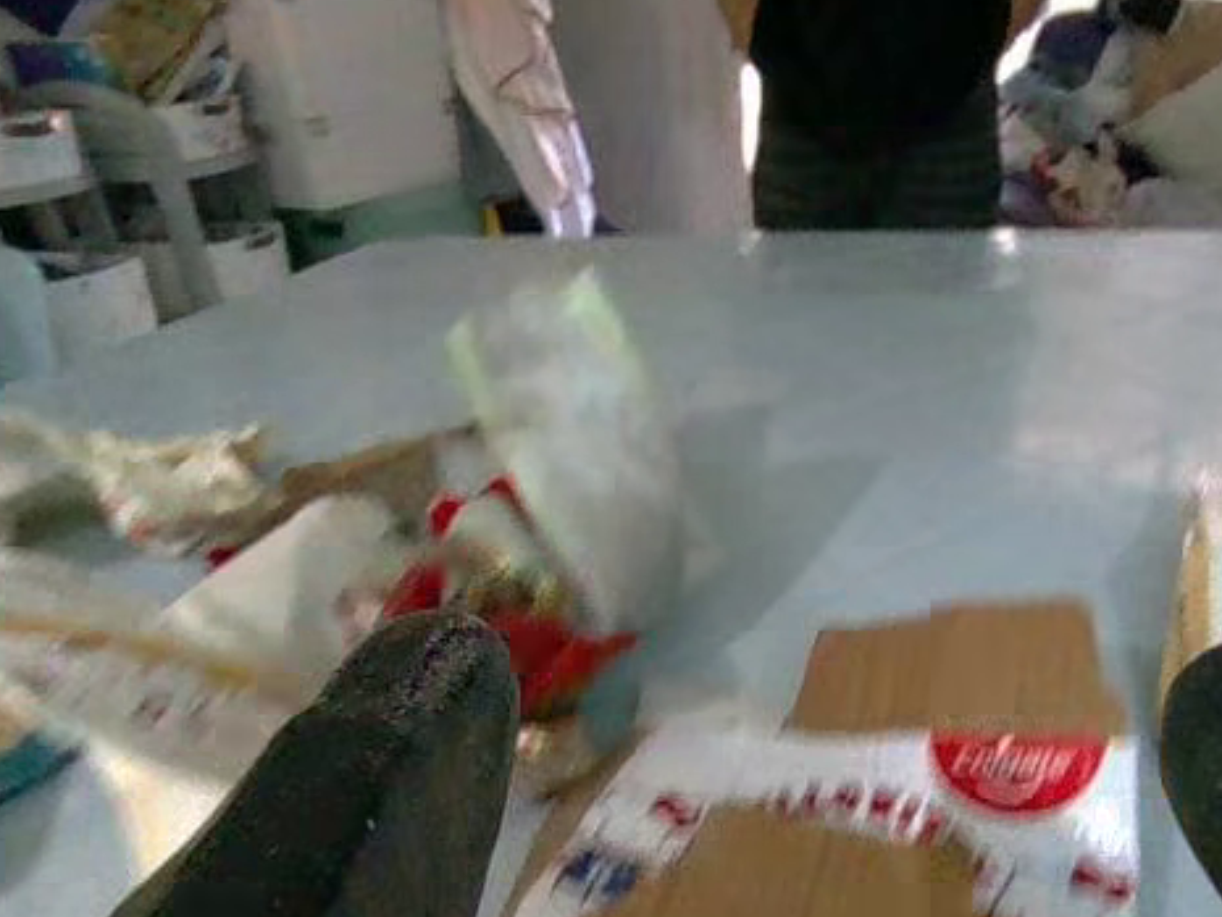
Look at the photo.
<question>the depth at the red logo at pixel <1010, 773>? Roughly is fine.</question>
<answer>About 22 cm.</answer>
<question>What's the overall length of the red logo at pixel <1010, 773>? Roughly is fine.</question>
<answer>Somewhere around 3 cm.</answer>
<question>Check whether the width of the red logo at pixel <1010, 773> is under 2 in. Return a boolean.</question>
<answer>True</answer>
